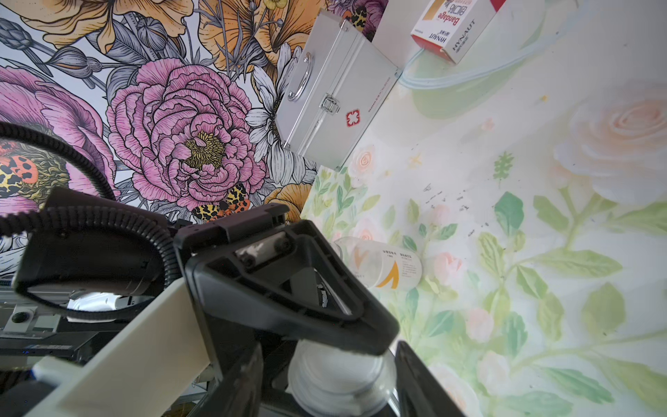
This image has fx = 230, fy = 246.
Prompt: Distance of the surface at column 195, row 159 from the lens?
a. 19cm b. 34cm c. 61cm d. 109cm
Response: c

Prompt: Find out if the surface at column 427, row 99 is farther than 100cm from the camera
a. No b. Yes
Response: a

Prompt: Which is farther away in this picture, the surface at column 490, row 64 or the surface at column 252, row 234?
a. the surface at column 252, row 234 b. the surface at column 490, row 64
Response: b

Prompt: I need to know which of the surface at column 285, row 232 and the surface at column 555, row 311 is farther from the camera.
a. the surface at column 285, row 232 b. the surface at column 555, row 311
Response: b

